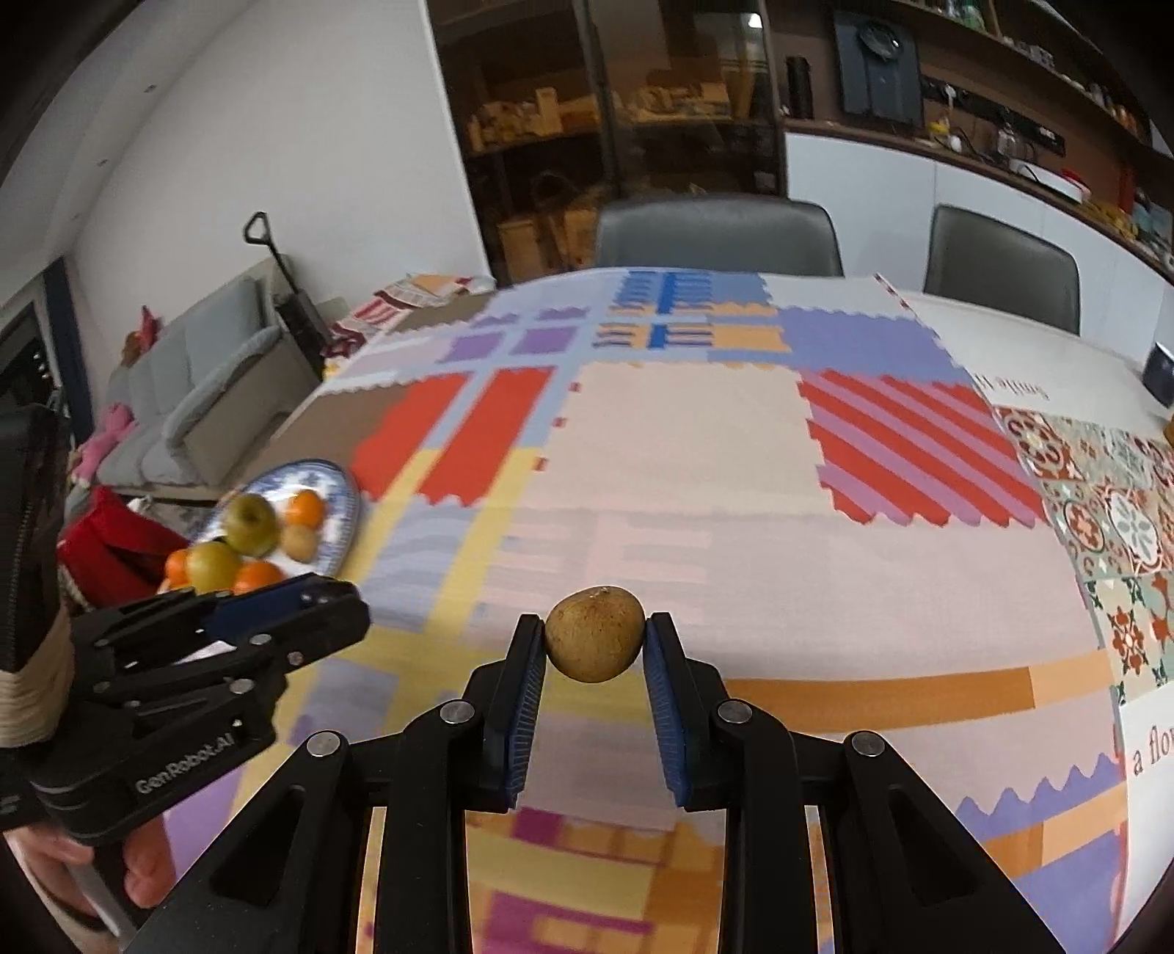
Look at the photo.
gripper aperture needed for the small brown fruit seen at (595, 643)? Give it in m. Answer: About 0.025 m.
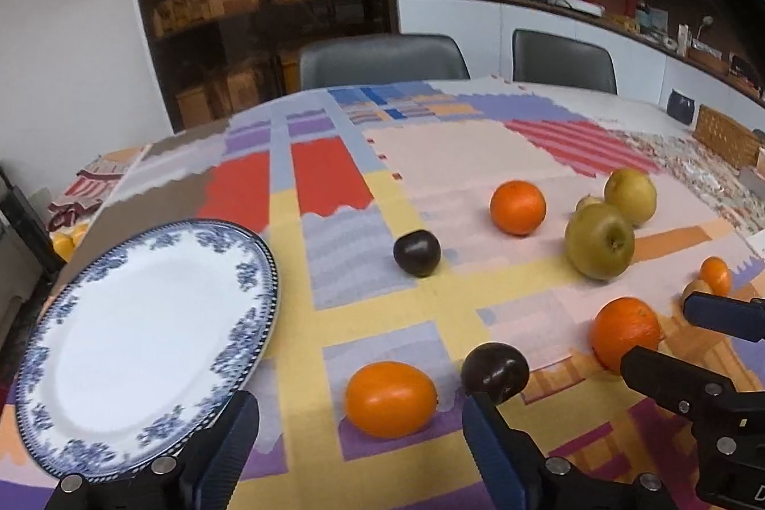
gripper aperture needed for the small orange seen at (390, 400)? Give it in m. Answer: About 0.038 m.
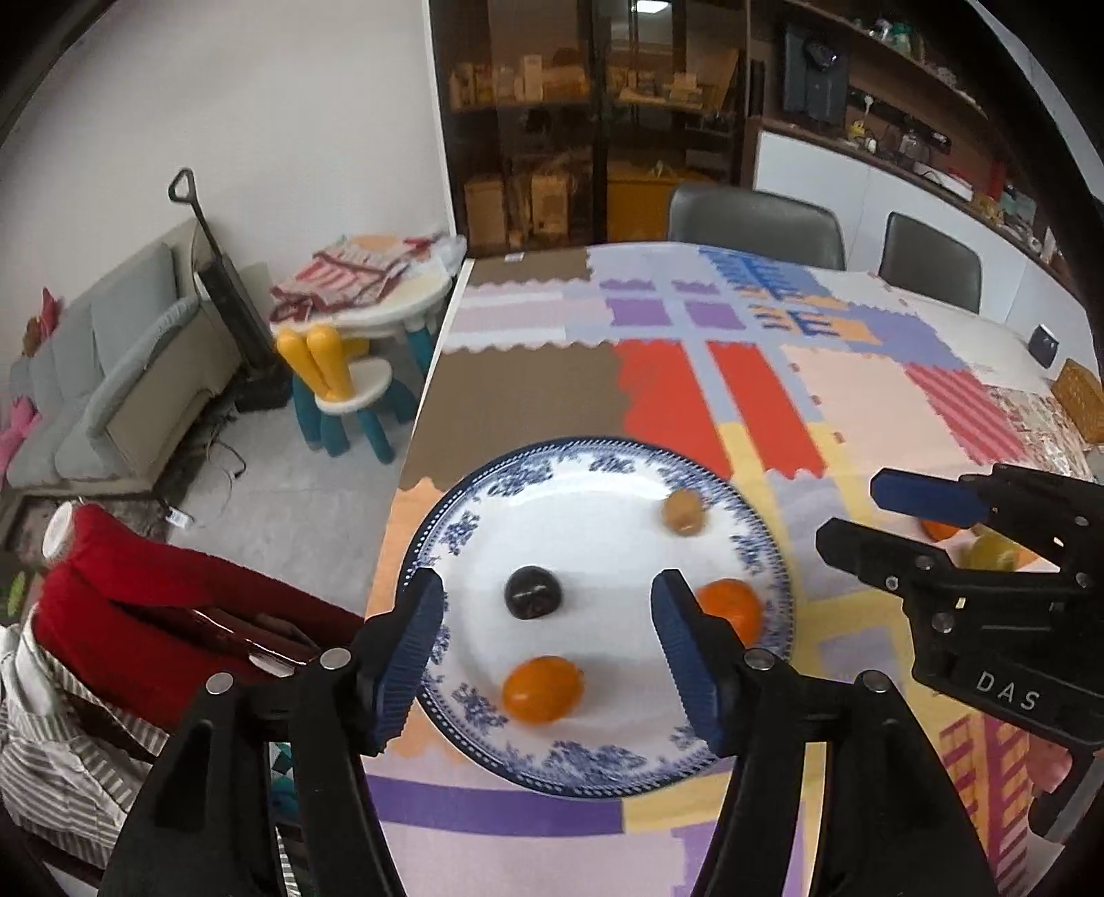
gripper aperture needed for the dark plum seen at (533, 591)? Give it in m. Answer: About 0.030 m.
